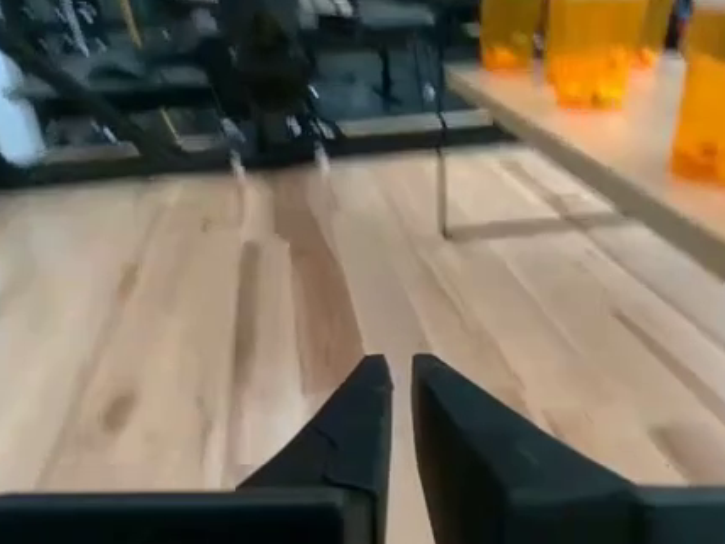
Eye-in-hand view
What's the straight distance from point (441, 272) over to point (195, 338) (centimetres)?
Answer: 19.9
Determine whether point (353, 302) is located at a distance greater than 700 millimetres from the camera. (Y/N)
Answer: N
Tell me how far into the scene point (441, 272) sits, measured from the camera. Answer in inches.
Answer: 17.7
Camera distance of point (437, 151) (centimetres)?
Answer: 72.7
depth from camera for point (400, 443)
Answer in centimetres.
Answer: 28.9
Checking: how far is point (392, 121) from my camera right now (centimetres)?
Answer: 81.6
